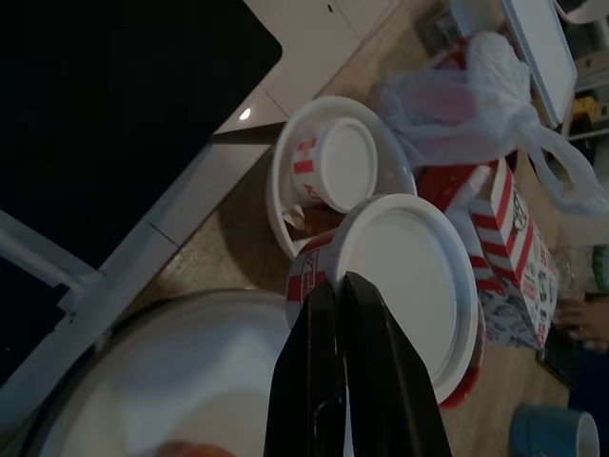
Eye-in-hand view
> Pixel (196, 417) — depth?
20.6 cm.
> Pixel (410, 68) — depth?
40.4 cm.
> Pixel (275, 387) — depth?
7.0 cm.
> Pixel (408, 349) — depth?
7.7 cm.
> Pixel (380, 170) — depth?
31.2 cm.
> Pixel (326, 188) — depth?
24.9 cm.
